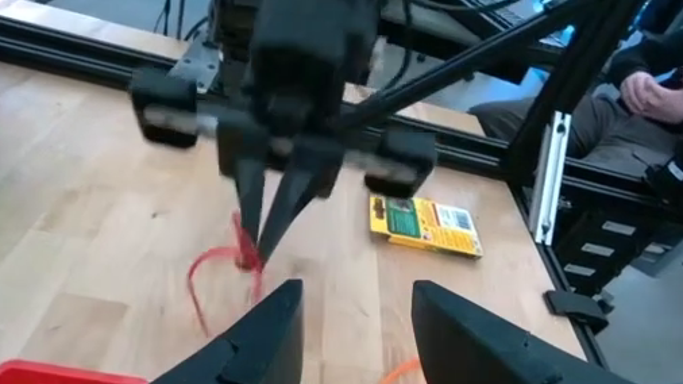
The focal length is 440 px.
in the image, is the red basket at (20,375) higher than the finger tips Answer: no
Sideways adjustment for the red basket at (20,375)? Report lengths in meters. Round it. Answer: left 0.15
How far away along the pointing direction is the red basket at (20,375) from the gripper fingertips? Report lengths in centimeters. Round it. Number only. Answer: 7
